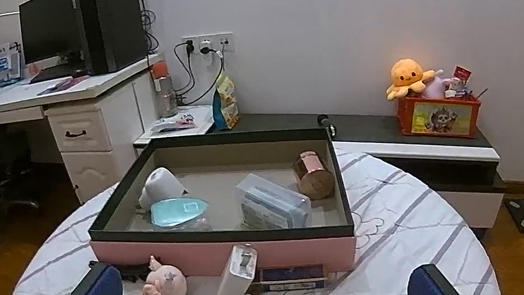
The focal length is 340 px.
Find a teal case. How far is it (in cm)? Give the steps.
Pixel: (177, 214)
Edge pixels: (150, 217), (207, 207)
Apparent span = sqrt((207 - 150)**2 + (217 - 207)**2) = 58 px
Physical span ~ 6.7 cm
Depth = focal length * physical span / apparent span = 340 * 6.7 / 58 = 39.3 cm
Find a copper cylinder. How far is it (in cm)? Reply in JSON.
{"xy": [314, 175], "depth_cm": 42.8}
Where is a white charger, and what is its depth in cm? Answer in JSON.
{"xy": [237, 271], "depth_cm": 29.4}
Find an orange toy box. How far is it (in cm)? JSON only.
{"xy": [438, 117], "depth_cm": 121.8}
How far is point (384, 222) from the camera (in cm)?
39.1
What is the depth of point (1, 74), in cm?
175.6
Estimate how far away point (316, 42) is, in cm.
139.1
